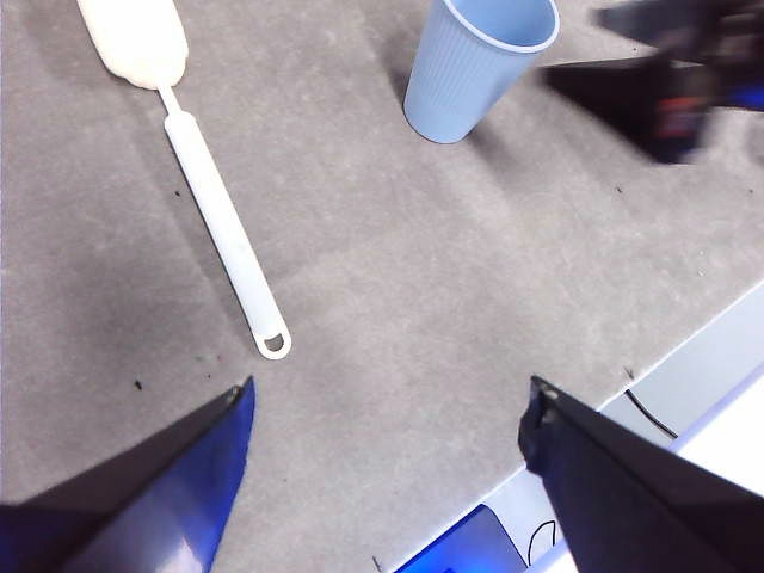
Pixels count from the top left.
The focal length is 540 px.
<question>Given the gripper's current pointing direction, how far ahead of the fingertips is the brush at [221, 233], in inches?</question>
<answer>8 in ahead.</answer>
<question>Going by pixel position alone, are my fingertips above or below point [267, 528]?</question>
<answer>The fingertips appear above point [267, 528] in the photo.</answer>
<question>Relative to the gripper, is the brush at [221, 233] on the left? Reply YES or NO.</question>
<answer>YES</answer>
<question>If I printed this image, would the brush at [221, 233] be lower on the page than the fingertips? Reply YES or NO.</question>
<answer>NO.</answer>
